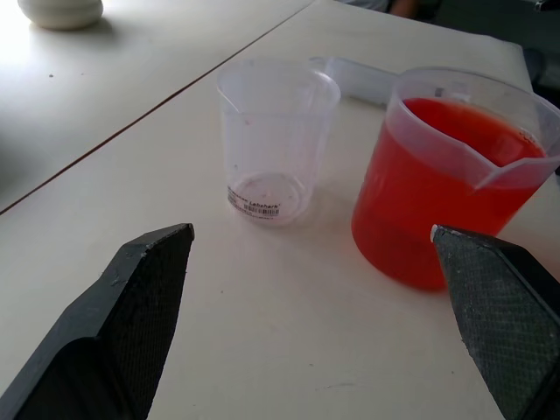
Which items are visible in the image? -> Empty cup, beaker of red liquid, translucent tube-like object, rounded white object, gripper fingers, tabletop
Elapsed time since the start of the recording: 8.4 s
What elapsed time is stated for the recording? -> 8.4 s
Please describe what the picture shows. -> Two dark gripper fingers extend over a pale tabletop on which stand an empty translucent cup and a beaker holding red liquid, with other pale objects behind them.
Check whether the distance from the camera to the point at pixel (446,179) exceeds 7 centimetres. -> yes
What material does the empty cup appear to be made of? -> Translucent plastic
Which object has the greater depth, the surface at (442,186) or the surface at (55,75)? -> surface at (55,75)
